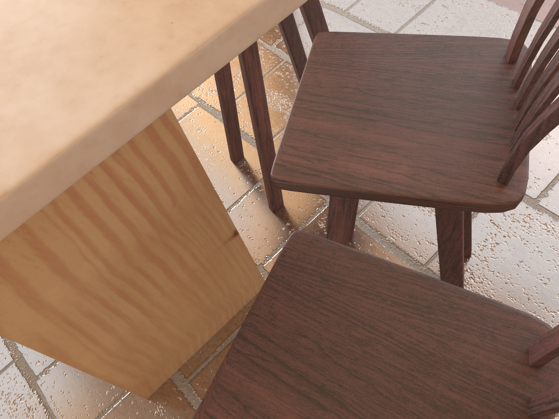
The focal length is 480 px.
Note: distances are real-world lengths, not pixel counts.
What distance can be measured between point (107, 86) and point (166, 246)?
0.76 metres

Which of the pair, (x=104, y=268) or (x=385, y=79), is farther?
(x=104, y=268)

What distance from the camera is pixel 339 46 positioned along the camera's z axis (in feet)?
3.30

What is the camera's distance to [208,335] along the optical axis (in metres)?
1.61

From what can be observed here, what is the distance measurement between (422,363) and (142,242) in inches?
27.2

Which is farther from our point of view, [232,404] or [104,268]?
[104,268]

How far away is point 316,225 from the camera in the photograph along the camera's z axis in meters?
1.78

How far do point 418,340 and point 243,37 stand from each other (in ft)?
1.52

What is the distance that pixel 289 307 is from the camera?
2.41ft

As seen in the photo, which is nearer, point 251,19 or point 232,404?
point 251,19

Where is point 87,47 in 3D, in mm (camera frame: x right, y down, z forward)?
(-195, -164, 492)

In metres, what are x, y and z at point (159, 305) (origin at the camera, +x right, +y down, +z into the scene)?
(-0.32, 0.26, 1.30)

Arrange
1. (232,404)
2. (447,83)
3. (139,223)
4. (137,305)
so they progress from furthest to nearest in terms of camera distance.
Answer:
(137,305) > (139,223) > (447,83) > (232,404)

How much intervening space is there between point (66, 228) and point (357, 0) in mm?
1975

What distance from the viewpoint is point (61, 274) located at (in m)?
0.99

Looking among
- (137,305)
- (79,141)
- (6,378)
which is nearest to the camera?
(79,141)

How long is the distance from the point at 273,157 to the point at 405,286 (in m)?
0.99

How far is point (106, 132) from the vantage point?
442 millimetres

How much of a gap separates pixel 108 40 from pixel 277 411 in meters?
0.51

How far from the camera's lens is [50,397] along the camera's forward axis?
5.35ft

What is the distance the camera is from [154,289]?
125cm

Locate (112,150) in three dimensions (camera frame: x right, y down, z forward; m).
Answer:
(-0.16, -0.06, 0.46)

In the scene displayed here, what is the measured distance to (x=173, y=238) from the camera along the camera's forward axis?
118cm
